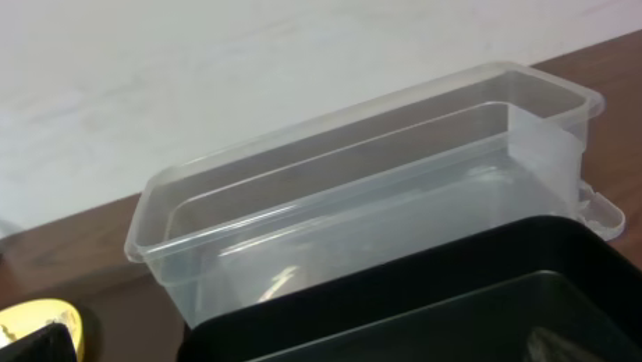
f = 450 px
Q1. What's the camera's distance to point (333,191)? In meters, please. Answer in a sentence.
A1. The range from the camera to point (333,191) is 0.292 meters.

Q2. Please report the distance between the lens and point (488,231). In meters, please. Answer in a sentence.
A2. Point (488,231) has a depth from the camera of 0.309 meters.

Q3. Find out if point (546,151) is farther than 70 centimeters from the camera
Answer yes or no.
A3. no

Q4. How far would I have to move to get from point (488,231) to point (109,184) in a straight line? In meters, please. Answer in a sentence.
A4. As the crow flies, point (488,231) to point (109,184) is 0.503 meters.

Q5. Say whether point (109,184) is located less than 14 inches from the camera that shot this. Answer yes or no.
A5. no

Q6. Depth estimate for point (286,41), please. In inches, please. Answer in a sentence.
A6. Point (286,41) lies at roughly 22.0 inches from the camera.

